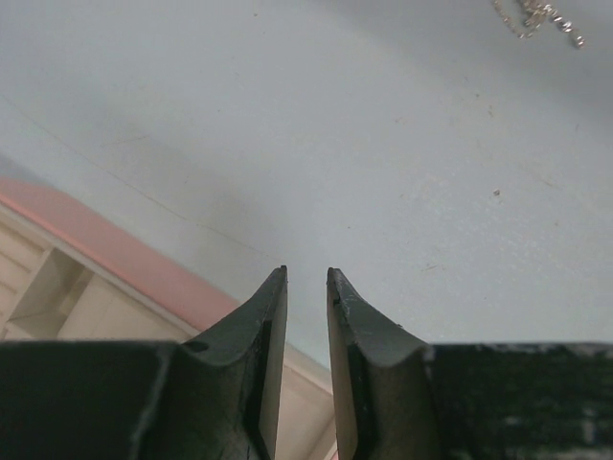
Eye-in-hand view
Seen from the camera, of the pink box near <116, 251> and the spot at pixel <233, 123> the further one is the spot at pixel <233, 123>.
In the real scene, the spot at pixel <443, 211> and the pink box near <116, 251> are separated by 21.3cm, point to point.
Seen from the camera, the spot at pixel <443, 211> lies at a depth of 26.3cm.
The straight-line distance between the spot at pixel <179, 255> and the spot at pixel <365, 432> is 22.6cm.
Looking through the camera, the spot at pixel <179, 255> is about 26.7cm away.
